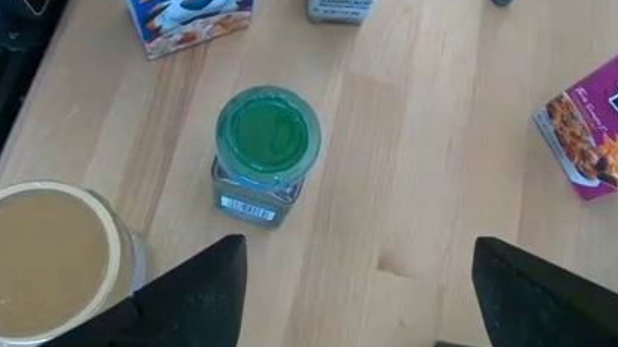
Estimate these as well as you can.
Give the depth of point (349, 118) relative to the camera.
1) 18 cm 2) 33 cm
2) 33 cm
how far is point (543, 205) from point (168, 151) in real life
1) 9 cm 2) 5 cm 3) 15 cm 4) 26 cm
4) 26 cm
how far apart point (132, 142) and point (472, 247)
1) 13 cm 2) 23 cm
2) 23 cm
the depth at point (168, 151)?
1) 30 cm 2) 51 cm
1) 30 cm
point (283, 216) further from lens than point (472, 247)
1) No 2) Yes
1) No
